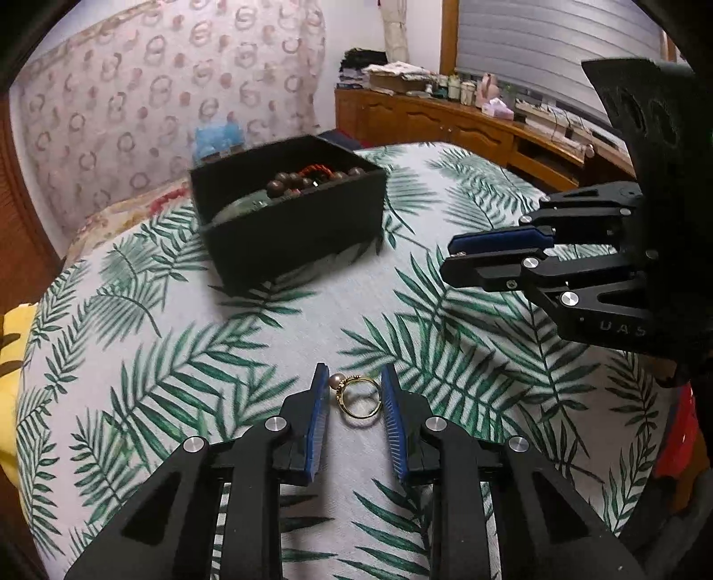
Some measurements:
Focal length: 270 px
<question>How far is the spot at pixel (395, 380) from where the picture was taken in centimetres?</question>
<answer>10.6 cm.</answer>
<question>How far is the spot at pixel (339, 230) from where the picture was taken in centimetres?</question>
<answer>18.5 cm.</answer>
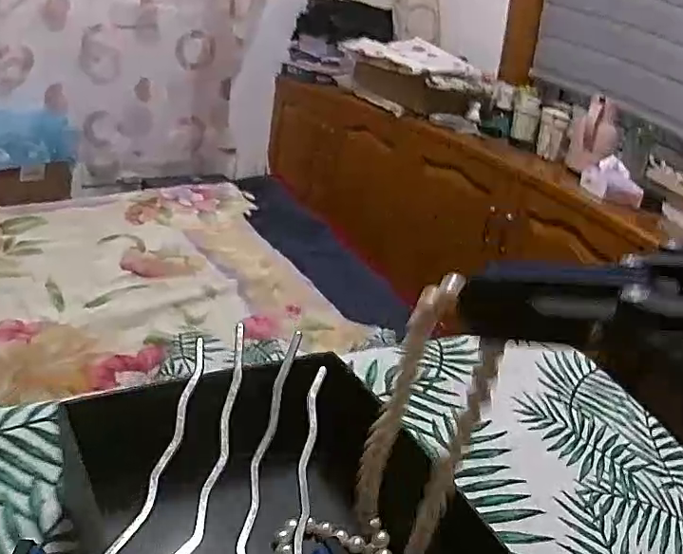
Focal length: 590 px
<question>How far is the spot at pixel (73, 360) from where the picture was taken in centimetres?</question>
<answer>72.4 cm.</answer>
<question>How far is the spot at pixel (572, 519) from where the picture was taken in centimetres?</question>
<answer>28.8 cm.</answer>
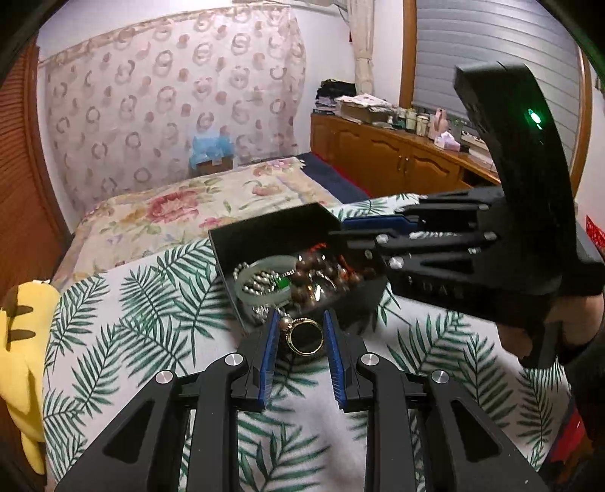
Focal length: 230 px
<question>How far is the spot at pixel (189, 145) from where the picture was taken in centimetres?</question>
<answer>162.6 cm.</answer>
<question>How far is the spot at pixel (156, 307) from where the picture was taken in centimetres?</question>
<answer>21.2 cm.</answer>
